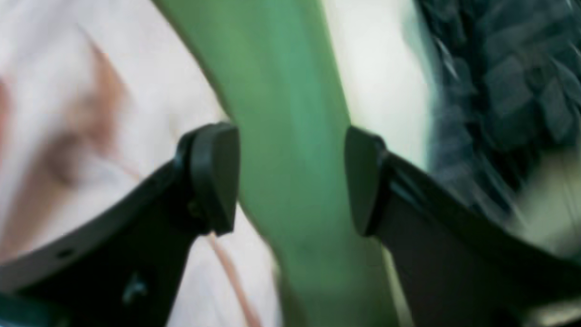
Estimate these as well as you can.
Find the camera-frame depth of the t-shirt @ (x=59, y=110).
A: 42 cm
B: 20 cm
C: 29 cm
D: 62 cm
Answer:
B: 20 cm
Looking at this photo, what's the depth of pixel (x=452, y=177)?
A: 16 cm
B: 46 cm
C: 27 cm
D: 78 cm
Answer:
C: 27 cm
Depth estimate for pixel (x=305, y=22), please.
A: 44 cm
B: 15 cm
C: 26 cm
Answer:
C: 26 cm
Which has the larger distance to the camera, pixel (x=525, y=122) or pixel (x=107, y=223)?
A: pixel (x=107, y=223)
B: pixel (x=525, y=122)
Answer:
B: pixel (x=525, y=122)
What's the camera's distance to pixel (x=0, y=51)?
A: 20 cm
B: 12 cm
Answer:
A: 20 cm
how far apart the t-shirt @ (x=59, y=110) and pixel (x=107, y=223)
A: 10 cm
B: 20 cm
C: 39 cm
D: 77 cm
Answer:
B: 20 cm
